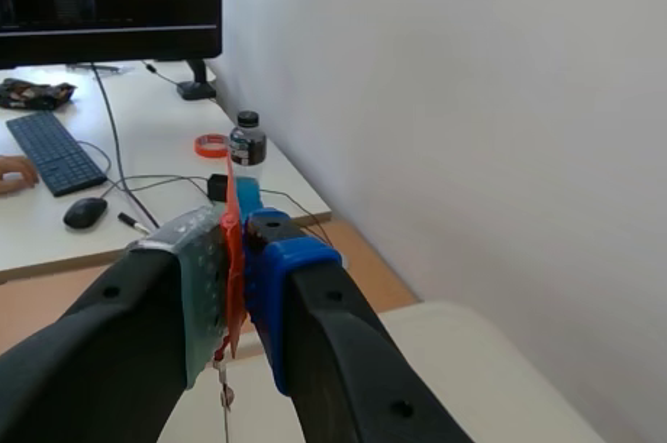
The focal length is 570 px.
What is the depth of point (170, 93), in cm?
166.5
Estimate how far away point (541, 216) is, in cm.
70.1
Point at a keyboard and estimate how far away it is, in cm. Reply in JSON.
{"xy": [68, 170], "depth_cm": 123.2}
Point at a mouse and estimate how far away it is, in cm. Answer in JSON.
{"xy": [84, 213], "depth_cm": 108.5}
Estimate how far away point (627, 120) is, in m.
0.574
